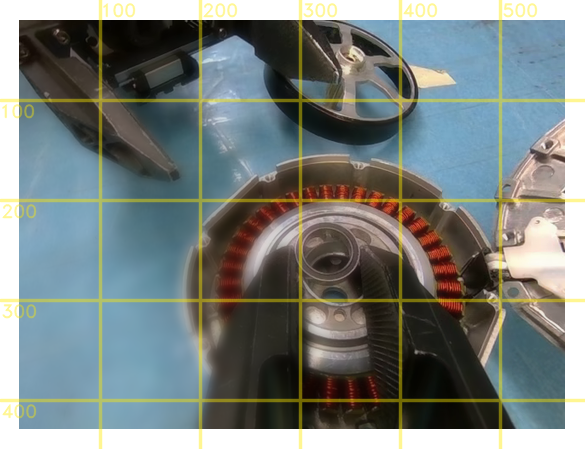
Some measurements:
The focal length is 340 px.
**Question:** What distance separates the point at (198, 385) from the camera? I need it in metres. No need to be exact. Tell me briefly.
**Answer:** It's 0.12 m away.

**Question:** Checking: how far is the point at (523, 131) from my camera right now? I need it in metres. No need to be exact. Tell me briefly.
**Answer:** I'd estimate 0.20 m.

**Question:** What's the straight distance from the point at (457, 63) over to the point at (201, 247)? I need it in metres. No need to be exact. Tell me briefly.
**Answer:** ~0.23 m

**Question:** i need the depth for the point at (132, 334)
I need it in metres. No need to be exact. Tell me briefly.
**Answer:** I'd say 0.14 m.

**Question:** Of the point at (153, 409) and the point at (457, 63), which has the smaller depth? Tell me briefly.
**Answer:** Pretty sure it's the point at (153, 409).

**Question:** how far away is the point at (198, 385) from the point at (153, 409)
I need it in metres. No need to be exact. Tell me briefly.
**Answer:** It's about 0.02 m.

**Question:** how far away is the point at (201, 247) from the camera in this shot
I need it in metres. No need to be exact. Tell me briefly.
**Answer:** About 0.11 m from the camera.

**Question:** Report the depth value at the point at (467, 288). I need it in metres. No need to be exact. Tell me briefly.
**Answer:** It's roughly 0.11 m from the lens.

